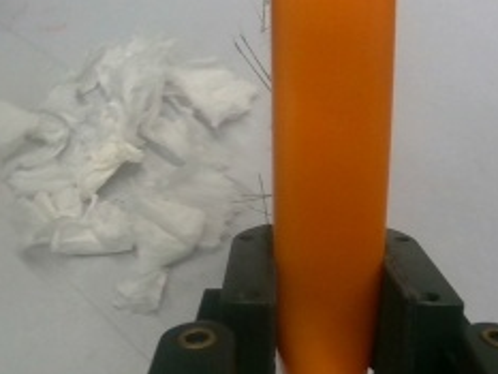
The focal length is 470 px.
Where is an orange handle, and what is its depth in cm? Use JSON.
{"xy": [334, 18], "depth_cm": 7.9}
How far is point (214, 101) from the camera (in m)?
0.273
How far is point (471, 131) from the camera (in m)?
0.247
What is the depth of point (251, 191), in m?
0.235
